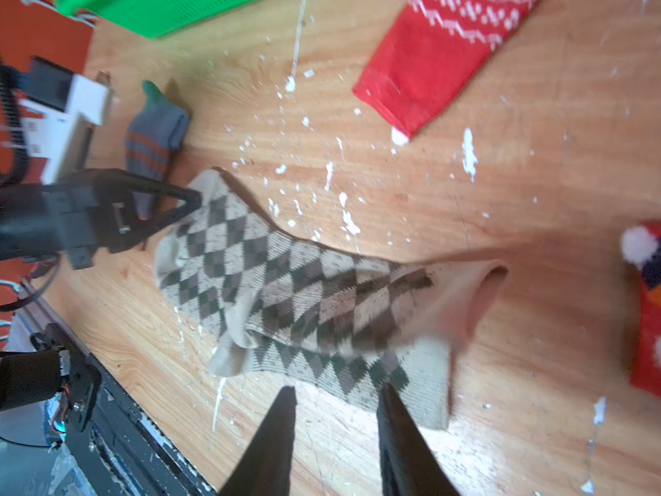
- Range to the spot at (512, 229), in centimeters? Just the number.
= 15.5
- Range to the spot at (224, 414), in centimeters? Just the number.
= 25.2
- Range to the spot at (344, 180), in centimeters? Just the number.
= 21.7
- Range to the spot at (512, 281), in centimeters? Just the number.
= 15.2
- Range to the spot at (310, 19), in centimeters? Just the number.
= 25.8
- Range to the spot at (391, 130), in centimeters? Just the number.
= 20.1
